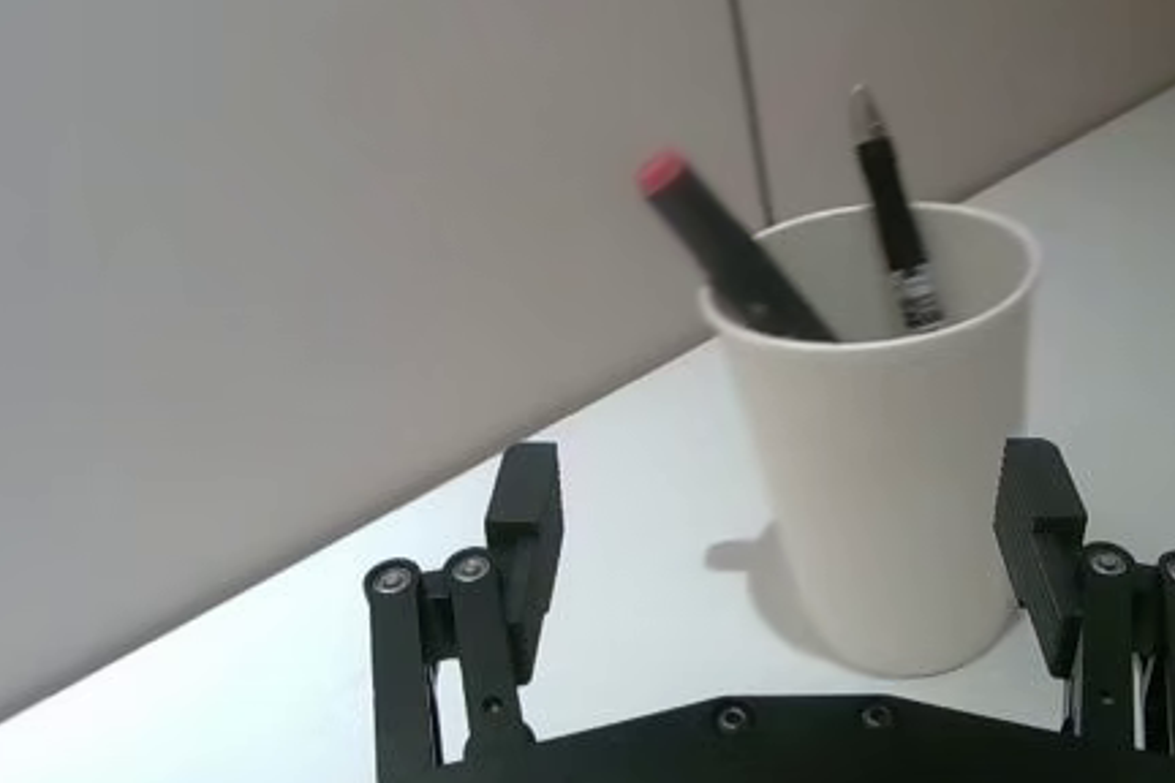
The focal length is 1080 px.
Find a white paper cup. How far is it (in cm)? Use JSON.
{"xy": [882, 428], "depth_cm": 25.1}
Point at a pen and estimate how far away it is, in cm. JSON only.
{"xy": [898, 237], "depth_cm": 30.5}
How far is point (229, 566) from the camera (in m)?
0.38
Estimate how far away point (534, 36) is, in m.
0.42
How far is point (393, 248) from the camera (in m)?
0.40
